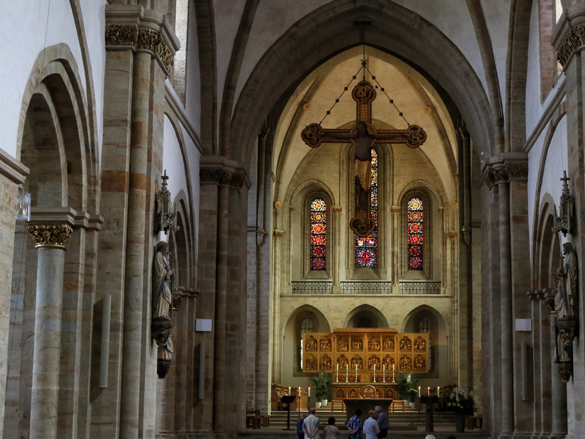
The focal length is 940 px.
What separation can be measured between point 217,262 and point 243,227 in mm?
1438

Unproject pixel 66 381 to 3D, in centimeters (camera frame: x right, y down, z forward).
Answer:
(-297, 214, 1265)

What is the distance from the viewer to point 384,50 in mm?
25120

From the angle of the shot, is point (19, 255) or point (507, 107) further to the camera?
point (507, 107)

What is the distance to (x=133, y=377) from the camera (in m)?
13.4

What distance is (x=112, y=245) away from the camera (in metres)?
13.5

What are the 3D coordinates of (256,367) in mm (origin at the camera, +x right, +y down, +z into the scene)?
(-1193, 4951, 31538)

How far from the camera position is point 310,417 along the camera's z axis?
721 inches

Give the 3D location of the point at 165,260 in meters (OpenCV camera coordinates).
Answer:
(-1.92, 0.62, 14.45)

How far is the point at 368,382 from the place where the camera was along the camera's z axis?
113 ft

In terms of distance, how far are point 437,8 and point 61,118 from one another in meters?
12.3

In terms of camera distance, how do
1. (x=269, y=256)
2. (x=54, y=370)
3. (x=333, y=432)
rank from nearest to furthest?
(x=54, y=370) < (x=333, y=432) < (x=269, y=256)

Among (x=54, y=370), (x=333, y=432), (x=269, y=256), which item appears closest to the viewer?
(x=54, y=370)

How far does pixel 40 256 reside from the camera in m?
12.9

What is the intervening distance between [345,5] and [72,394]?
13905mm

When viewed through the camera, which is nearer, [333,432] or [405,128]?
[333,432]

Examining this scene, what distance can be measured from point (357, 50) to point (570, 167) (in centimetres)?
1450

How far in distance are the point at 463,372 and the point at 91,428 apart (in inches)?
880

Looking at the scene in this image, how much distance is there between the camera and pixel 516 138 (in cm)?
2136

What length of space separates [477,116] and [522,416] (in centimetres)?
728

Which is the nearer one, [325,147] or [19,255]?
[19,255]

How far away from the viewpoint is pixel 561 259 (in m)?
15.3

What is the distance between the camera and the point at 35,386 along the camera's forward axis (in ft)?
40.6
